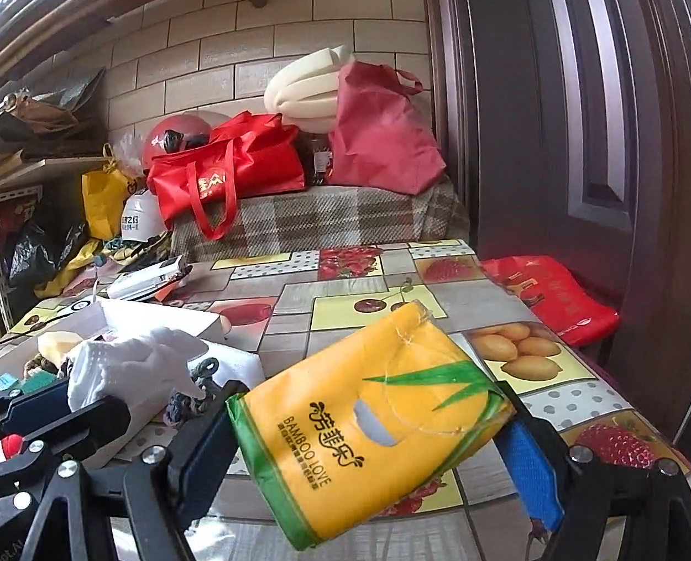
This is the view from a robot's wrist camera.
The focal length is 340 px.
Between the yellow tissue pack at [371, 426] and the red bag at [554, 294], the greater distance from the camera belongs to the red bag.
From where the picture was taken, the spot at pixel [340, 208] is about seventy-six centimetres away.
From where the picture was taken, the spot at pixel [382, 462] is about eight centimetres away.
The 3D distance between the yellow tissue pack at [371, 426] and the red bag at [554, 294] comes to sixty-six centimetres.
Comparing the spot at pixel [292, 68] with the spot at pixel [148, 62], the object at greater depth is the spot at pixel [148, 62].
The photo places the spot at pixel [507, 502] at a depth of fifteen centimetres.
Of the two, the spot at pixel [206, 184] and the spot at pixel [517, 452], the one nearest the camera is the spot at pixel [517, 452].
